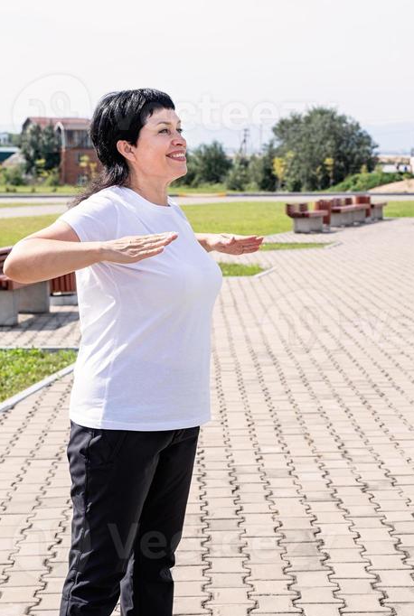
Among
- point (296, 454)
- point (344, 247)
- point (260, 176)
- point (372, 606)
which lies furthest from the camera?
point (260, 176)

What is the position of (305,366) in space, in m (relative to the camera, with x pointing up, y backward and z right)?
(-0.51, -9.94, 0.85)

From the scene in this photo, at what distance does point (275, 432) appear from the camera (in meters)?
7.45

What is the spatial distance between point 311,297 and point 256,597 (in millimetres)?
10648

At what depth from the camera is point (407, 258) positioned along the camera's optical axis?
70.6ft

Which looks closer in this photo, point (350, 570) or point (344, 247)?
point (350, 570)

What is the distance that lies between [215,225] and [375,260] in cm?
1001

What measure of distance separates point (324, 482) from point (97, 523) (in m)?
3.25

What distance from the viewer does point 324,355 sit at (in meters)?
10.5

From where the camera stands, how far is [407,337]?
453 inches

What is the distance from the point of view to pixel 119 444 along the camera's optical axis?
10.1 feet

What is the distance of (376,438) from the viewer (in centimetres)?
721

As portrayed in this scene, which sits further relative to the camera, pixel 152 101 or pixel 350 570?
pixel 350 570

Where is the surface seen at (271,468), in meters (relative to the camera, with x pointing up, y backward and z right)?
(-0.92, -6.53, 0.37)

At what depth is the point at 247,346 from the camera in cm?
1107

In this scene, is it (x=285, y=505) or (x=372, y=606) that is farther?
(x=285, y=505)

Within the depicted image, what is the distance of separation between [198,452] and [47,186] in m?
74.4

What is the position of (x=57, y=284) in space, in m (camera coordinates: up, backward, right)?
(0.29, -14.31, -1.86)

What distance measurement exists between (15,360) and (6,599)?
5.94 m

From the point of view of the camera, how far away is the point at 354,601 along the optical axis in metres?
4.42

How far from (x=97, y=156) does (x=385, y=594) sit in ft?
7.27

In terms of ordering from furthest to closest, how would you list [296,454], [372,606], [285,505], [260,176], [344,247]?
[260,176]
[344,247]
[296,454]
[285,505]
[372,606]

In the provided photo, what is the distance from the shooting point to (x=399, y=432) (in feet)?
24.2
